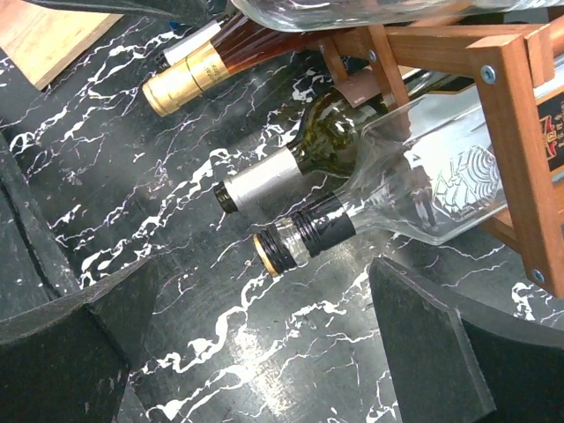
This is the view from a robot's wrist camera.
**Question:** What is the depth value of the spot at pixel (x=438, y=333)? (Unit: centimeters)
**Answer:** 9.2 cm.

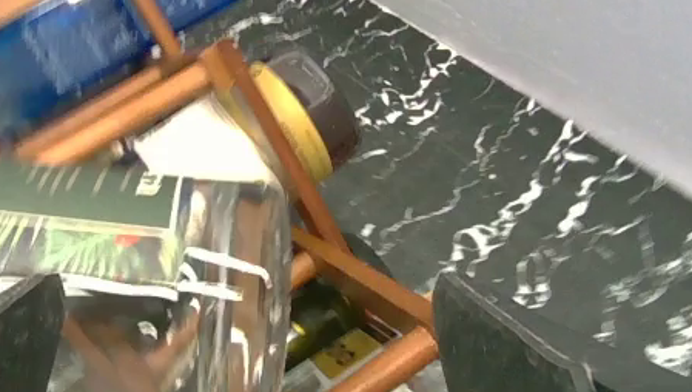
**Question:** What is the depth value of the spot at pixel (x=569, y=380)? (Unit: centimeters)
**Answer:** 9.1 cm.

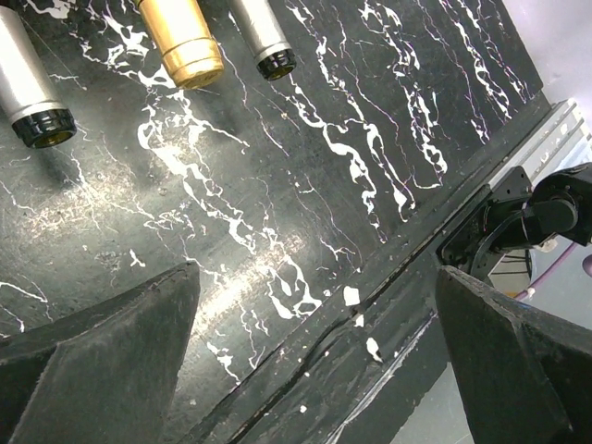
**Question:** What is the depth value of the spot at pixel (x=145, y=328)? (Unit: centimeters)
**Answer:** 10.8 cm.

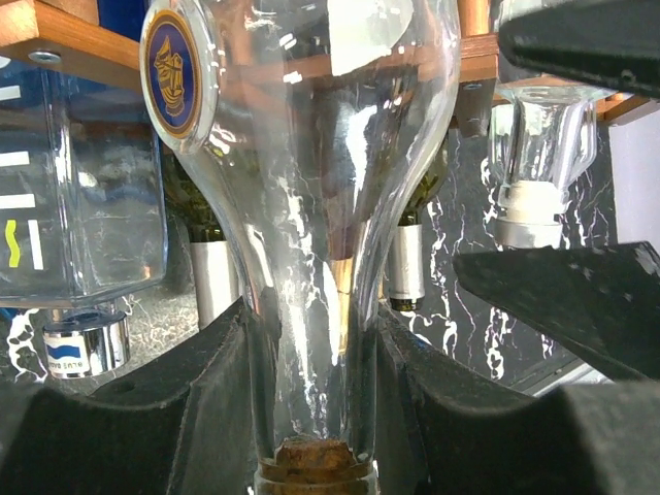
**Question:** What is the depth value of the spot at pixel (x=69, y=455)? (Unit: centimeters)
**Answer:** 3.9 cm.

